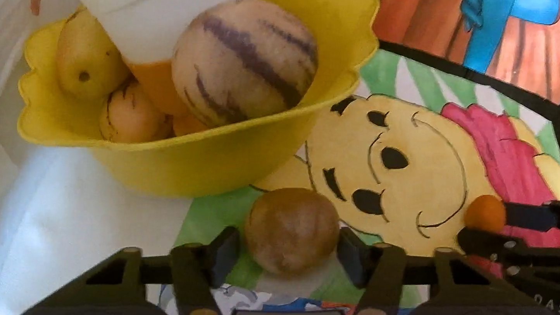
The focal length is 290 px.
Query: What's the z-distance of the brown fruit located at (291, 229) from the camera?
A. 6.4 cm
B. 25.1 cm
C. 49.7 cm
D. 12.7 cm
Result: D
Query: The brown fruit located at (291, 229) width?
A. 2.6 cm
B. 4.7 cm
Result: B
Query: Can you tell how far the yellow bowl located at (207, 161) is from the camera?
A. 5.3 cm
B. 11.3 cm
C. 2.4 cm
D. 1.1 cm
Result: B
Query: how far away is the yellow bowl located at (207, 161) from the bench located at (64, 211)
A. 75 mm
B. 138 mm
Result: B
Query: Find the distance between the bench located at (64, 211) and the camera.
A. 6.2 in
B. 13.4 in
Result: A
